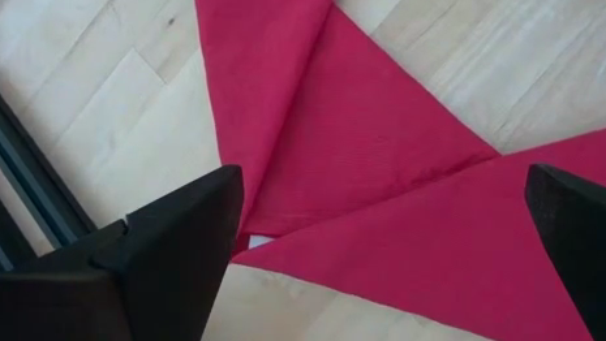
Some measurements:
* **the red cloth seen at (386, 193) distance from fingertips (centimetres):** 14
